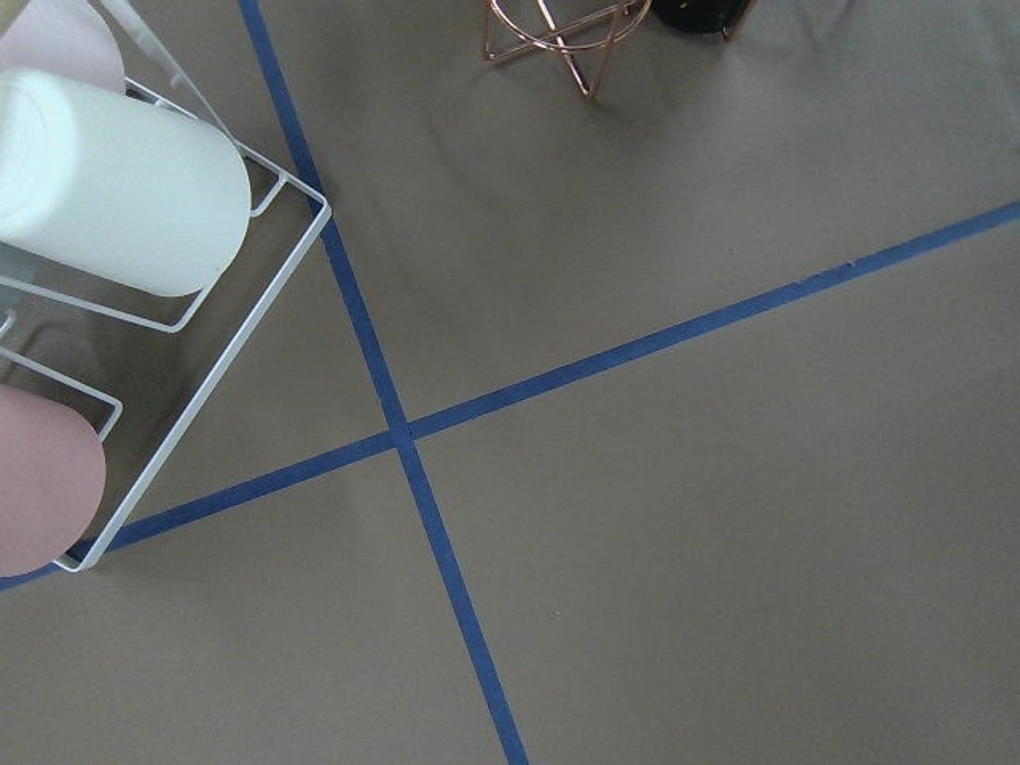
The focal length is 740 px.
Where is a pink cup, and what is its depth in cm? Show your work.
Location: (51, 450)
Endpoints: (52, 402), (52, 560)
Span in the image = 560 - 402 = 158 px
Physical span ≈ 6.6 cm
Distance from the camera = focal length · physical span / span in the image = 740 · 6.6 / 158 = 30.9 cm
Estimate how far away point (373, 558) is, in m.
0.386
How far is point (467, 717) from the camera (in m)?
0.380
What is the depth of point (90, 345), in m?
0.389
